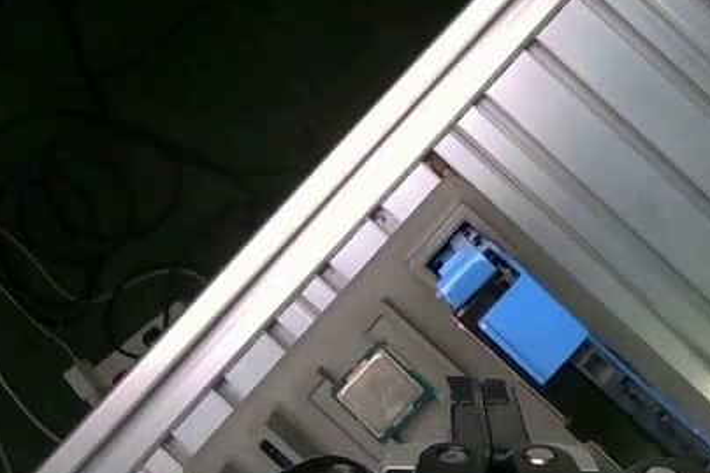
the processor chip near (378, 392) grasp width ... 3.7 cm
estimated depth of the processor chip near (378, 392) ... 33.7 cm
